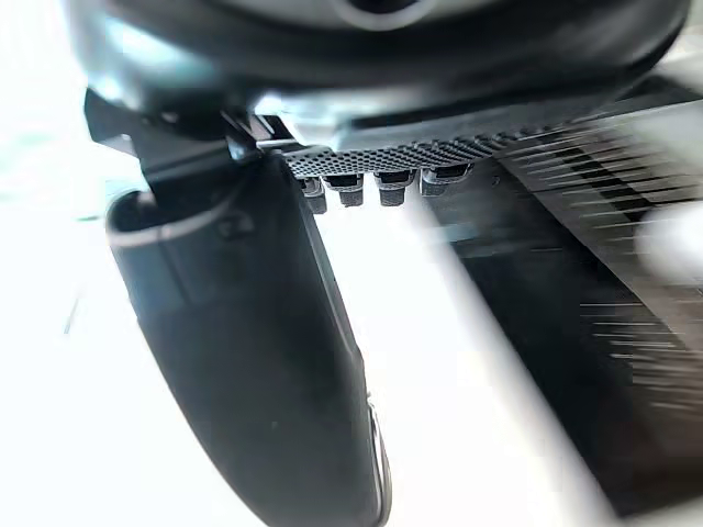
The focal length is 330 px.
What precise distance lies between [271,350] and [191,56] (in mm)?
44

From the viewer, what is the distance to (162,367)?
0.175ft

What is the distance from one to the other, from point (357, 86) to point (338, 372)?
50 mm

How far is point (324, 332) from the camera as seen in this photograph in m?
0.061

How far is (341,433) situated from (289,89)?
6.3cm

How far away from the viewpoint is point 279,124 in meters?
0.064

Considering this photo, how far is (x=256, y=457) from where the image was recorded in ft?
0.204

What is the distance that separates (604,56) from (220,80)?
5.2 cm

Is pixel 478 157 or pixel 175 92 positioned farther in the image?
pixel 478 157

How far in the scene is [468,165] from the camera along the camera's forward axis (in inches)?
4.01

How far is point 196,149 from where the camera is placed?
5.0 centimetres

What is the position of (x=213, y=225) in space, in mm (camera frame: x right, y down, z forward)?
(-22, -7, 50)

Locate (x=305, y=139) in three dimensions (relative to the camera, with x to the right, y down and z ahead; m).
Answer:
(-0.010, -0.024, 0.061)

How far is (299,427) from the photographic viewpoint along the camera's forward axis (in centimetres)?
6.2

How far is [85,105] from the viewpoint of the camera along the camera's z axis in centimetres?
5.0

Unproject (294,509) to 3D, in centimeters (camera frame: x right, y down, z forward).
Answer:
(-1.3, 5.1, 7.0)

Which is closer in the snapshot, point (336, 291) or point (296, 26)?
point (296, 26)

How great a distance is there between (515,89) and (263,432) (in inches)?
2.72

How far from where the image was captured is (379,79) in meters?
0.046

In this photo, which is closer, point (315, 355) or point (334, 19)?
point (334, 19)

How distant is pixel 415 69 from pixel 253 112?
0.026 meters
